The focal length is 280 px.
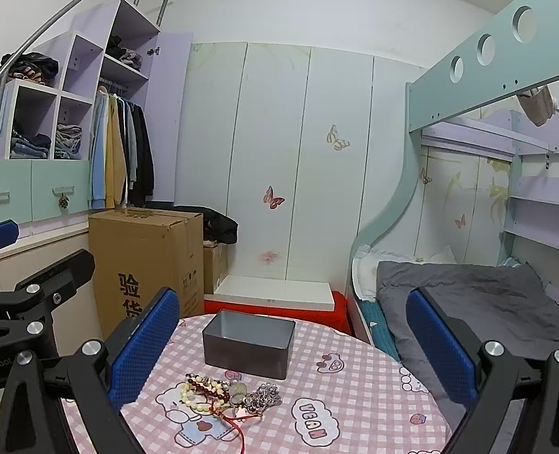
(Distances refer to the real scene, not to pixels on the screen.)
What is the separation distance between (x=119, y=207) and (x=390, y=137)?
1.541m

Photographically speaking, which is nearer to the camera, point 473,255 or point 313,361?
point 313,361

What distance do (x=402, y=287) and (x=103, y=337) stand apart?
1480 mm

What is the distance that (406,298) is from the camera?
1.162 m

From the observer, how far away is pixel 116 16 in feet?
3.461

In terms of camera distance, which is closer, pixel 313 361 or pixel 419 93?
pixel 313 361

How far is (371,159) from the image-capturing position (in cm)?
153.1

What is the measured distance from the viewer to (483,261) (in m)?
1.554

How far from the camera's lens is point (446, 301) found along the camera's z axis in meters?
1.079

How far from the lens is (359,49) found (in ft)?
4.709

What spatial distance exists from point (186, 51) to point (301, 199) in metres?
1.185

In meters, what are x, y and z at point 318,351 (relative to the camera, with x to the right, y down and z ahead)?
(0.073, 0.239, 0.499)

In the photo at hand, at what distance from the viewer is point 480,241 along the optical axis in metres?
1.536

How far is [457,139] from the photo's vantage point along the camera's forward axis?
1.412 metres

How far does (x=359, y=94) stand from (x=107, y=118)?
137.8 cm

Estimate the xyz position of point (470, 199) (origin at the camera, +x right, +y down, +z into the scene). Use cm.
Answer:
(121.8, -15.8, 150.0)

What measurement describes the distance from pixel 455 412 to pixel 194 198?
1.625 m

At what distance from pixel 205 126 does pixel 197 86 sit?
0.276m

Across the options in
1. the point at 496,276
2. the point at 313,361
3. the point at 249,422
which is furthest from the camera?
the point at 496,276

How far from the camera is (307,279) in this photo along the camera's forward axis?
5.544ft

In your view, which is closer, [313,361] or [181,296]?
[313,361]

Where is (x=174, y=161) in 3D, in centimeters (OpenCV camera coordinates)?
(-62.7, -37.8, 155.9)

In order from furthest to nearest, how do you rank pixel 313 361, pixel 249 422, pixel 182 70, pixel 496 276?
pixel 182 70 > pixel 496 276 > pixel 313 361 > pixel 249 422
